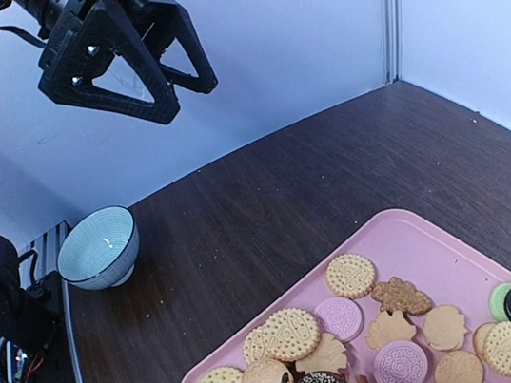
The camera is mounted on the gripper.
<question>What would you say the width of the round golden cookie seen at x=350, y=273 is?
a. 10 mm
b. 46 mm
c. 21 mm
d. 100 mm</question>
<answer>b</answer>
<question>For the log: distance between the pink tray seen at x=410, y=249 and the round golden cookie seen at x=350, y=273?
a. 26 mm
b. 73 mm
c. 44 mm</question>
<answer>b</answer>
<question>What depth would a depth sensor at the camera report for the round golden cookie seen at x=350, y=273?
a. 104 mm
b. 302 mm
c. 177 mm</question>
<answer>b</answer>
